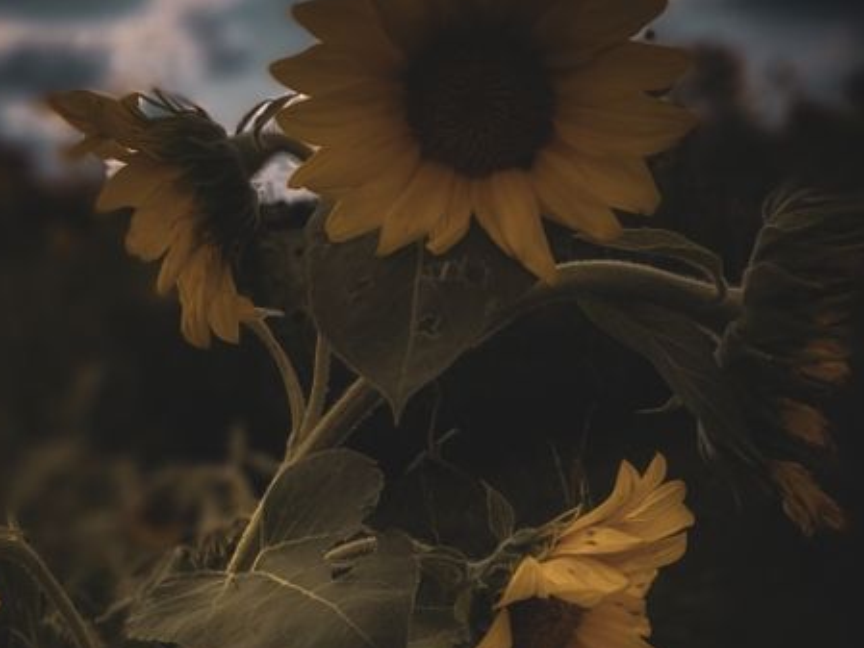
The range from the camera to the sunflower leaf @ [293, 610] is 52.4 centimetres.
